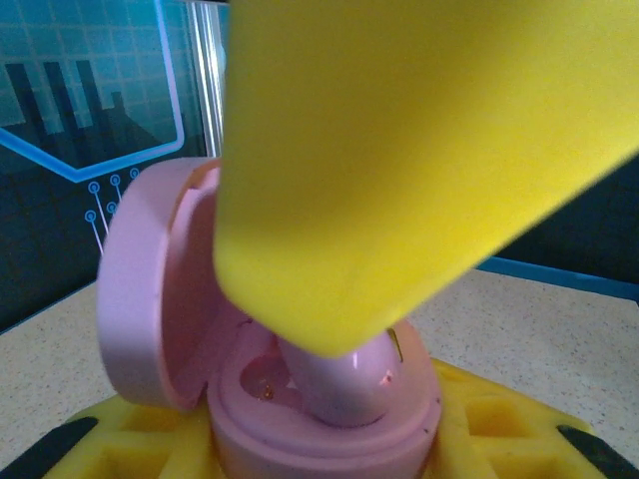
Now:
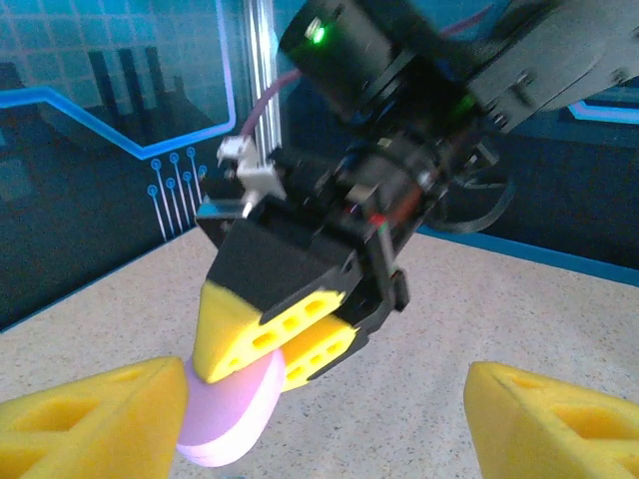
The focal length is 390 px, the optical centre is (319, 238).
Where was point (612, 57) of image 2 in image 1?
moved
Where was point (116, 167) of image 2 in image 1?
[45, 191]
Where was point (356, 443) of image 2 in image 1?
out of view
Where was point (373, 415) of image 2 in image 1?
hidden
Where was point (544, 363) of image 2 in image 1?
[519, 383]
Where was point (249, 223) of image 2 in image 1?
moved
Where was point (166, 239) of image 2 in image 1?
hidden
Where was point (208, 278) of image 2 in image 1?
moved
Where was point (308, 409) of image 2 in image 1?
hidden
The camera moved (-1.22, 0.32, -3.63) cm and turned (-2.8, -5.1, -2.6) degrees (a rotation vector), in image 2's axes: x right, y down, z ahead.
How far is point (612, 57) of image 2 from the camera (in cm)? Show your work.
Same point in image 1: it moved, so can't triangulate
Estimated depth ≈ 16.7 cm
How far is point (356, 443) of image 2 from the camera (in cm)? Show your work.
Same point in image 1: out of view, so can't triangulate
Estimated depth ≈ 33.8 cm
